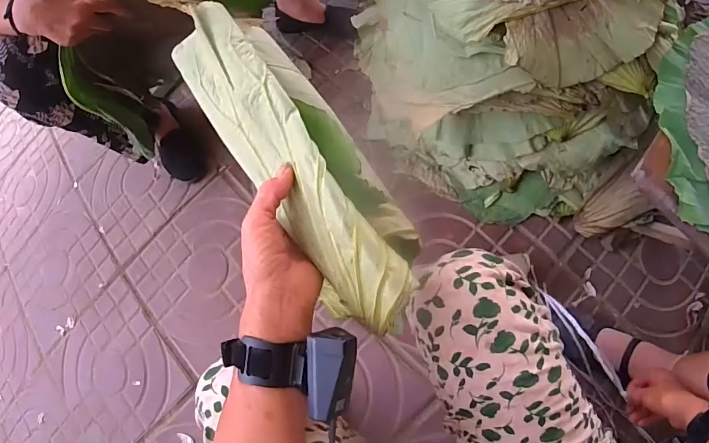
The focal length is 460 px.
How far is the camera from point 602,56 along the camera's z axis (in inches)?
20.04

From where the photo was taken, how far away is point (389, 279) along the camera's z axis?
0.320m

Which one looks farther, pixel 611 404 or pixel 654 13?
pixel 611 404

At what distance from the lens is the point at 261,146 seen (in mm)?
381

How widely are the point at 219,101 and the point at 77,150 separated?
0.898m

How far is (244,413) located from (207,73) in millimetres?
305

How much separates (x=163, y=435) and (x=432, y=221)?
661 millimetres

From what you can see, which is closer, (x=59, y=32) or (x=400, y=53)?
(x=59, y=32)

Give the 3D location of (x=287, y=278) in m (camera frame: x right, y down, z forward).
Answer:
(-0.051, 0.043, 0.345)

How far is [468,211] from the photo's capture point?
83.1cm

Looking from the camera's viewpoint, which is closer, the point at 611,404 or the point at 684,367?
the point at 684,367

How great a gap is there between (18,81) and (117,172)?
460 mm

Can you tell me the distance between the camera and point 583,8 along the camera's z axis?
0.480 metres

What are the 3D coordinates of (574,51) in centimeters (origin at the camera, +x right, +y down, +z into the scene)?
(27.1, -21.6, 50.0)

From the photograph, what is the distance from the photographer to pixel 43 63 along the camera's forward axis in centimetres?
57.2

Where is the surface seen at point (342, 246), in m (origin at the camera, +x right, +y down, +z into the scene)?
(-0.009, 0.018, 0.331)

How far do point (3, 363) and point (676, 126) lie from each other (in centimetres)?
144.7

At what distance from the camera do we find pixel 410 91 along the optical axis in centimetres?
63.9

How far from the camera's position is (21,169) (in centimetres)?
108.6

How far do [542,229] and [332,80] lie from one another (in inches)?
22.12

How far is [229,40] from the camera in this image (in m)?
0.368
